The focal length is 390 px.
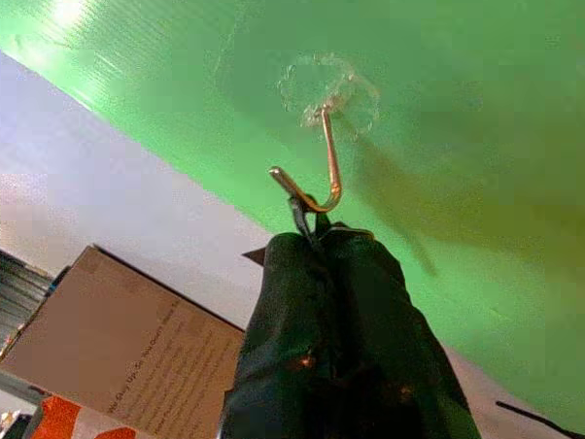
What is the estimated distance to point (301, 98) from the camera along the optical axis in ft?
0.315

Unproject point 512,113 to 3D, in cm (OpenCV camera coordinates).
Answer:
(4.5, -2.2, 8.0)

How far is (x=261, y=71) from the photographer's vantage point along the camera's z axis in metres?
0.094

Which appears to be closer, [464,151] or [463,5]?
[463,5]

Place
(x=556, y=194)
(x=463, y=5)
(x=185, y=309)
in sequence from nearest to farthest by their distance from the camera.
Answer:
1. (x=463, y=5)
2. (x=556, y=194)
3. (x=185, y=309)

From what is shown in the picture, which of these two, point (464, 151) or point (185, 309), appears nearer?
point (464, 151)

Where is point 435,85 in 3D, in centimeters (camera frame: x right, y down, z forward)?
(3.0, -2.8, 8.1)

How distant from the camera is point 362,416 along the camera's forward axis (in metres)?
0.061

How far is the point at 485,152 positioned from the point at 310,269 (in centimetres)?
4.9

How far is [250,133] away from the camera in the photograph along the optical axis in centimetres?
11.5

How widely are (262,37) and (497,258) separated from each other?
3.54 inches

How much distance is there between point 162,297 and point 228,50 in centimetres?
47.4

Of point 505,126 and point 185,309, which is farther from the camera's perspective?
point 185,309

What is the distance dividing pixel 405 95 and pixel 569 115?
3.2 cm

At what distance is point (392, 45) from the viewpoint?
0.256ft

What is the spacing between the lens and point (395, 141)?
9.6 cm

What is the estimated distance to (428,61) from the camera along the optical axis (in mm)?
78

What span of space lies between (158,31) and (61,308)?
0.477m

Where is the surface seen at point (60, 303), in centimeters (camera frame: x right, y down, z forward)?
(-28.1, 10.2, 47.7)

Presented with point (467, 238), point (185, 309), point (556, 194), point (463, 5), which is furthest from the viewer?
point (185, 309)

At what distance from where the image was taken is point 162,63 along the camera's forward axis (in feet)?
0.349

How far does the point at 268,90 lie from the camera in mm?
98

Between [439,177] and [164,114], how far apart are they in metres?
0.086
